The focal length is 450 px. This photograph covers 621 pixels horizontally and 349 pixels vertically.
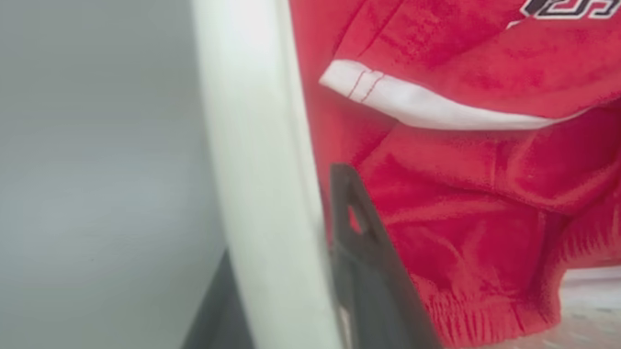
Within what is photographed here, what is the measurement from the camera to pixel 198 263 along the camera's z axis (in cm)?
21.5

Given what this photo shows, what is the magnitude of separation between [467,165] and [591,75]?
0.054 metres

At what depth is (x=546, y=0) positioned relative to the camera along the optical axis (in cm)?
16.6

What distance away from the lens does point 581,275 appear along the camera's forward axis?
0.187 meters

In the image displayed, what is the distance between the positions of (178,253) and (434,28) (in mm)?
151

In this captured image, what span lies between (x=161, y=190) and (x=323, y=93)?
0.093m

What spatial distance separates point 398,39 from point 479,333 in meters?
0.118

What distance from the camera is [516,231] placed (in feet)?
0.594

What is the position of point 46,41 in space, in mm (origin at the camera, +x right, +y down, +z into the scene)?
(-124, -62, 209)

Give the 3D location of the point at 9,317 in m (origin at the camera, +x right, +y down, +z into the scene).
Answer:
(-0.134, 0.064, 0.205)

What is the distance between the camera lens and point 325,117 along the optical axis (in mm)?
180

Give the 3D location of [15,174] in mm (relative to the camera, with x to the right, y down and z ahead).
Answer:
(-135, 0, 207)

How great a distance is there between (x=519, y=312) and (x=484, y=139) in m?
0.071

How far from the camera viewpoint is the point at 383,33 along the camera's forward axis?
6.96 inches

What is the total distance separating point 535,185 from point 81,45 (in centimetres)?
20.9

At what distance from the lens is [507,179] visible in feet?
0.555

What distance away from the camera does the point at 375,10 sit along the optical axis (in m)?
0.179

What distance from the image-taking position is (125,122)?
0.213 m
